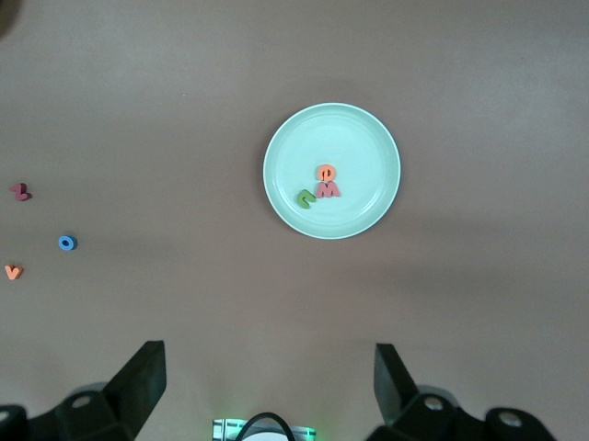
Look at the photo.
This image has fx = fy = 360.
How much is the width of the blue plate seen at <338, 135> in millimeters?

Around 198 millimeters.

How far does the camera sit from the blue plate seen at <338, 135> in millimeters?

Around 522 millimeters.

